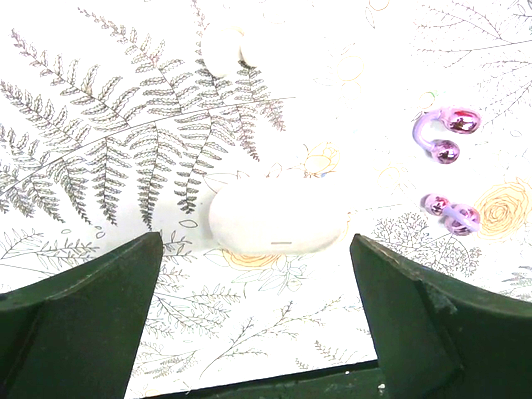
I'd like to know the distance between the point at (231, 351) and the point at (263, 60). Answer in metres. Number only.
0.177
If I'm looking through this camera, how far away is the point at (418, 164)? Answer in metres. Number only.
0.173
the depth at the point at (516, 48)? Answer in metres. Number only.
0.153
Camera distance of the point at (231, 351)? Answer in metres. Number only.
0.214
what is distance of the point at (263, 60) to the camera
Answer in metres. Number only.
0.139
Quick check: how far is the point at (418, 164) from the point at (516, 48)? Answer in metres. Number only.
0.068
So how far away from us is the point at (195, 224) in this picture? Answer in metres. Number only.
0.173
